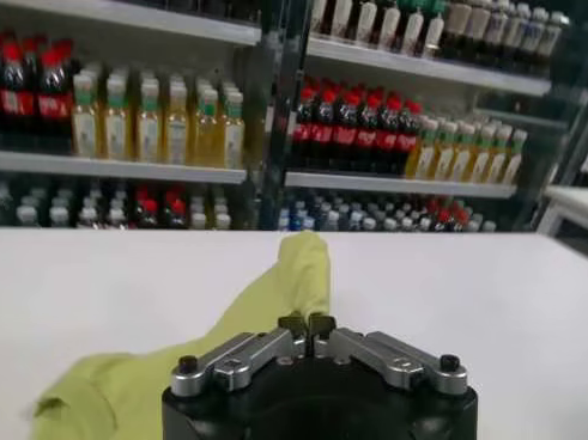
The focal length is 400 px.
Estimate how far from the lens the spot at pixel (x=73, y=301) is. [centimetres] 39.4
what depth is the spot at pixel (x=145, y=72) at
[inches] 44.7
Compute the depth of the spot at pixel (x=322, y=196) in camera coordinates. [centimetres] 141.3
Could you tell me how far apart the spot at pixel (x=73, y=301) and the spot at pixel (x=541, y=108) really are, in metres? 1.499
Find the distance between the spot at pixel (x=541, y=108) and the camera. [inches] 53.2
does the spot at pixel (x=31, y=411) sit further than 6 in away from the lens yes
